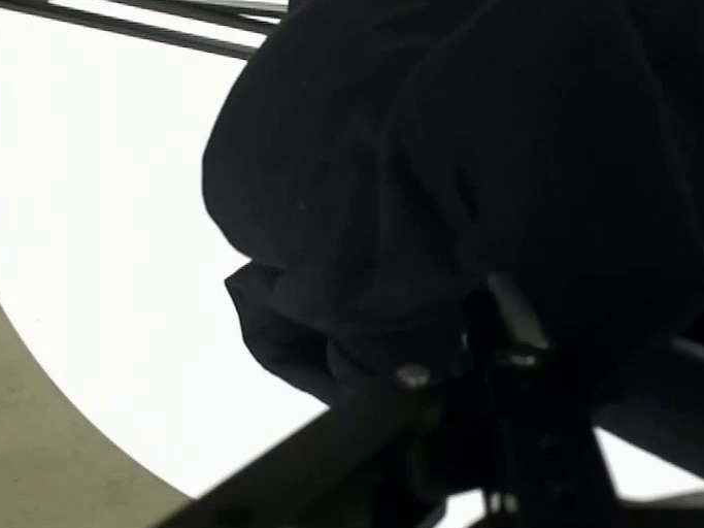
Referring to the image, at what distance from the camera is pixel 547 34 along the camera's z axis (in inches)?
5.70

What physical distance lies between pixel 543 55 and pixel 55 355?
676 millimetres

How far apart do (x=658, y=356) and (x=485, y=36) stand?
0.236 feet

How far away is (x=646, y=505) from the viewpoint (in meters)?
0.096

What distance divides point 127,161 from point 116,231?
0.066 m

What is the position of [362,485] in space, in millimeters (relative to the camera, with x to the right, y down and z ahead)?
(1, 29, 101)

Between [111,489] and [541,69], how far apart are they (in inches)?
71.38

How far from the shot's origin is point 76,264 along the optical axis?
27.31 inches

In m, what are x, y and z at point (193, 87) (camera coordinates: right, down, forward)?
(-0.130, -0.146, 0.626)

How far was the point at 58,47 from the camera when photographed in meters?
0.621

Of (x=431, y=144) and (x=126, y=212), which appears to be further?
(x=126, y=212)

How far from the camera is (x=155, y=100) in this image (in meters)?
0.633

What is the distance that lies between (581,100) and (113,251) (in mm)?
605

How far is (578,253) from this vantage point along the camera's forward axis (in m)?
0.136

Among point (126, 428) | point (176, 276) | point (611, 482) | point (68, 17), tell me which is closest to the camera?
point (611, 482)

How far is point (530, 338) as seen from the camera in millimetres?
132

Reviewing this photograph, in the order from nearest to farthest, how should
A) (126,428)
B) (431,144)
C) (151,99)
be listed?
(431,144), (151,99), (126,428)

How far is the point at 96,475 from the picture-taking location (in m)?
1.758

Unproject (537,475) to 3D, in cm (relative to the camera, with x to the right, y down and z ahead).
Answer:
(2.3, 2.6, 9.3)

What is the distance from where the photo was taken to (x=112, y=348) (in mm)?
725

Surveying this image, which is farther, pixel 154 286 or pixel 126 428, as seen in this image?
pixel 126 428

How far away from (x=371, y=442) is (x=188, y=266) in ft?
1.981
